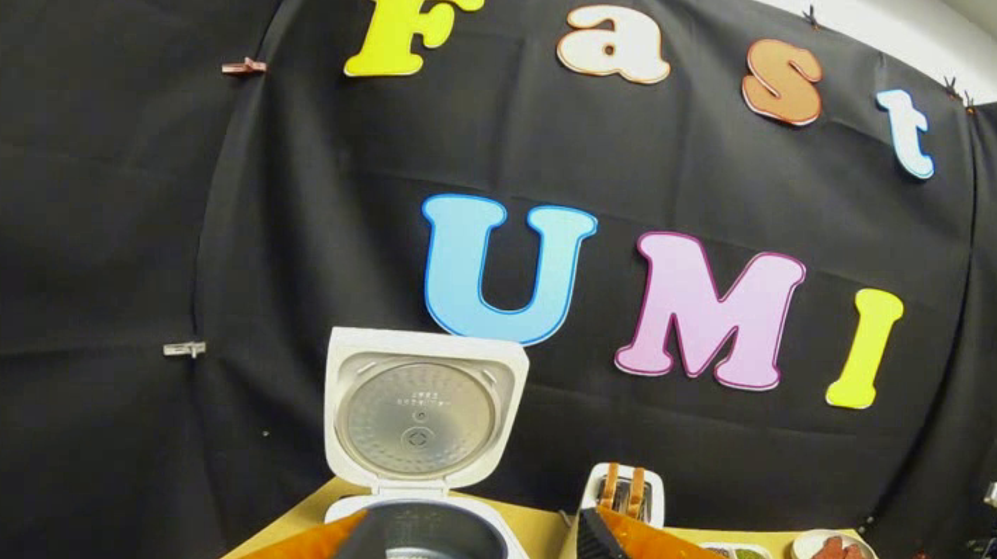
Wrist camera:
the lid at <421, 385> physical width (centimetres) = 23.9
